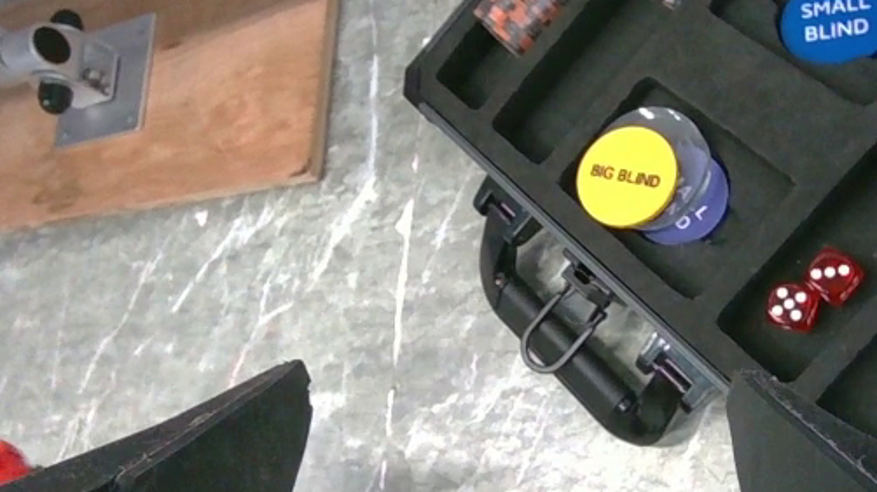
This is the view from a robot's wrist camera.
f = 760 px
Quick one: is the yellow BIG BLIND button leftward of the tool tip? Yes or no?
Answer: no
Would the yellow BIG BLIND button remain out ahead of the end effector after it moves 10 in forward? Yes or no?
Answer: no
